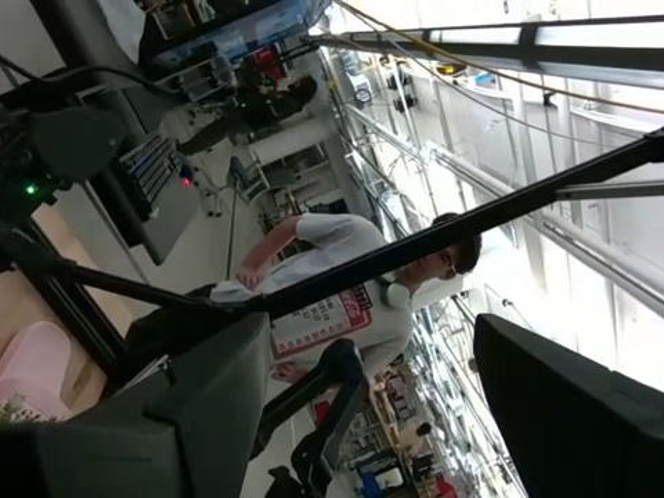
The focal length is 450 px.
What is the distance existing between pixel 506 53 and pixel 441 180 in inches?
124.13

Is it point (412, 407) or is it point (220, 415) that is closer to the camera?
point (220, 415)

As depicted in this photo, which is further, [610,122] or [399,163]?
[399,163]

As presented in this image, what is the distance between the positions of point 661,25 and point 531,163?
2.35 m

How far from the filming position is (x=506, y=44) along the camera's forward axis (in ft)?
6.51

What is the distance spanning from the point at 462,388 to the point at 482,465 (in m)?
0.79

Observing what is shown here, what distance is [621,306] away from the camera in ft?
10.39

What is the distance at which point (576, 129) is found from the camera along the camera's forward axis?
2.91m

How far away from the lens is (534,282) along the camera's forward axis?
14.195ft

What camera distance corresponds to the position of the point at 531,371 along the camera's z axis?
7.9 centimetres

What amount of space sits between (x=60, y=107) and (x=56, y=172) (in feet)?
1.88

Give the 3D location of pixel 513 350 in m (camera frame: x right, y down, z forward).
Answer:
(0.035, 0.020, 0.086)

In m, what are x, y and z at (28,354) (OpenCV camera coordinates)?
(-0.385, 0.134, 0.563)

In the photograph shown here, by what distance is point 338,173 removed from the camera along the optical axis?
5.28 meters

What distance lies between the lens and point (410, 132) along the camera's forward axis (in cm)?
529.9

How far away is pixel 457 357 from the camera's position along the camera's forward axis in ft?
16.42

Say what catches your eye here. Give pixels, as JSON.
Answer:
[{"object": "person", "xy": [332, 246]}]

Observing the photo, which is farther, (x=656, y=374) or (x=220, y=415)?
(x=656, y=374)
